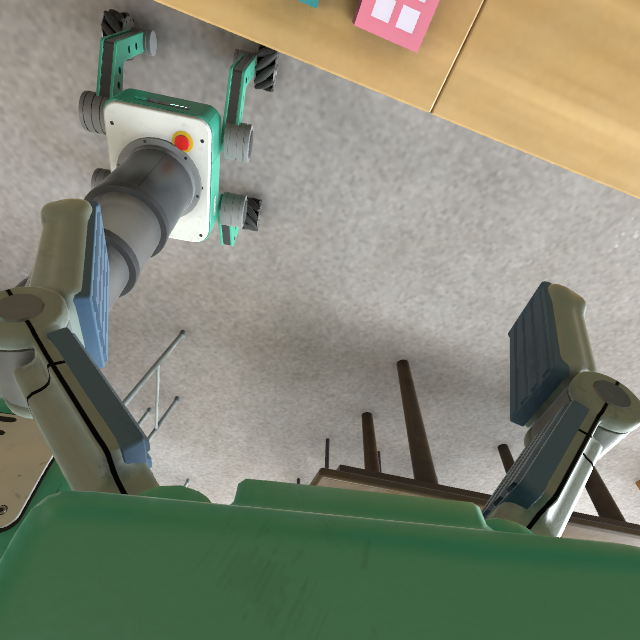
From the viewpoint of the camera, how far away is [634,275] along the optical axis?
1.635m

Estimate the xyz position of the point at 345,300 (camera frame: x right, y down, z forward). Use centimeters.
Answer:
(10.6, -8.1, 172.7)

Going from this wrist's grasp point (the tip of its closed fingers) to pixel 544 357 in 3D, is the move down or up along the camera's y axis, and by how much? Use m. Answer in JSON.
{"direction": "down", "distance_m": 0.023}

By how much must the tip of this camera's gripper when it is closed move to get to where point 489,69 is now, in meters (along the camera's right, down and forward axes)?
(0.173, -0.244, 0.302)

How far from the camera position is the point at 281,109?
1.261 metres

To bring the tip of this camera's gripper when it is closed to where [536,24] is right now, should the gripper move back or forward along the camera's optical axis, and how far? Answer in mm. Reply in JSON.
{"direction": "forward", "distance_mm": 278}

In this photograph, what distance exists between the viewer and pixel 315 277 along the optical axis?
1654mm

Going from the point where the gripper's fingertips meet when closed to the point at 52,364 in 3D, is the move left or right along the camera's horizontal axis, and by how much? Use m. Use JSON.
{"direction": "left", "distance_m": 0.047}

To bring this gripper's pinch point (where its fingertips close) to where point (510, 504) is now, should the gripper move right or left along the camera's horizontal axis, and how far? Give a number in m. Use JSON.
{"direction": "right", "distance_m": 0.031}

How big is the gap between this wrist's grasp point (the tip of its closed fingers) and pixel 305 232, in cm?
143.5

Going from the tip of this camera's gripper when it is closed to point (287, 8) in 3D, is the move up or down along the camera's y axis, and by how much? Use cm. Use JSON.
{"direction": "up", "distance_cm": 28.4}

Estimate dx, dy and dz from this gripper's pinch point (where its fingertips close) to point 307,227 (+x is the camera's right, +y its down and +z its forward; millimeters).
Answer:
(-48, -323, 1387)

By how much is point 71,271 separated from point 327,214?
1.443m

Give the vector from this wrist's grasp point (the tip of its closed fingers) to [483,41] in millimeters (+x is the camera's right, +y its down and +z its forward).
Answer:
(160, -263, 287)

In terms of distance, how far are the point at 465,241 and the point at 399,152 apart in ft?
1.409

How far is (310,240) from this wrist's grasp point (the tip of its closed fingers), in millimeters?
1450

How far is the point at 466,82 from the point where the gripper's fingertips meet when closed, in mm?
418

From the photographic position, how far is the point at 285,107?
125.8 centimetres

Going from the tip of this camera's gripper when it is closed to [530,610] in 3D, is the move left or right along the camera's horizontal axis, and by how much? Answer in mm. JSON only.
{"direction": "right", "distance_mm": 18}

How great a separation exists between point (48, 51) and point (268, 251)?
858 millimetres
